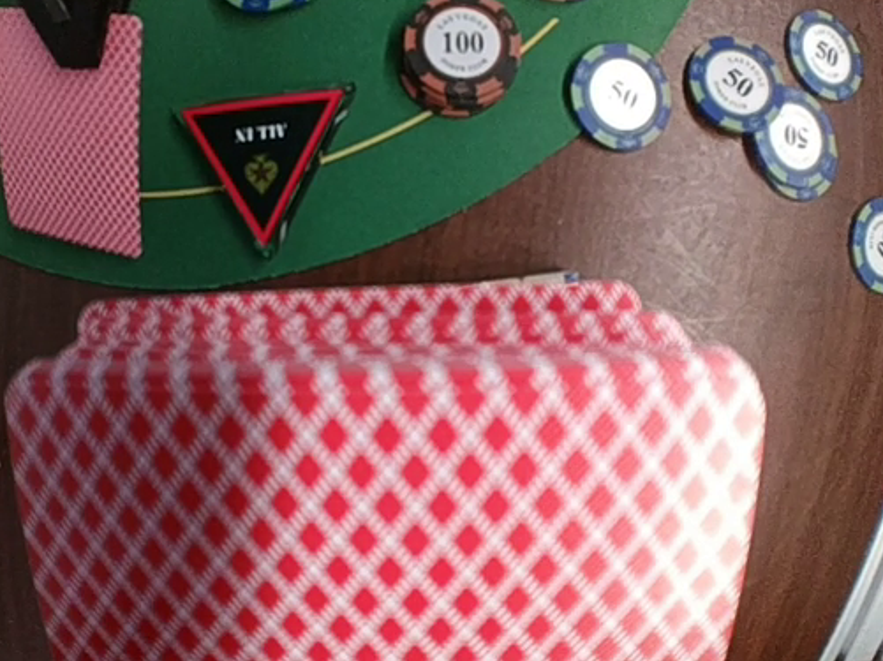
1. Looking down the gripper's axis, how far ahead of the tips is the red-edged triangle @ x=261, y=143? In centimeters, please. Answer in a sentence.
Projected onto the approach axis, the distance from the fingertips to the red-edged triangle @ x=261, y=143 comes to 14.2 cm.
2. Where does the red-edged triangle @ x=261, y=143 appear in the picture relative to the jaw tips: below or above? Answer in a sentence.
The red-edged triangle @ x=261, y=143 appears above the jaw tips in the picture.
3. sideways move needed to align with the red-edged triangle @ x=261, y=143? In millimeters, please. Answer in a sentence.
Laterally, the red-edged triangle @ x=261, y=143 lies away from the gripper tips by 37 mm left.
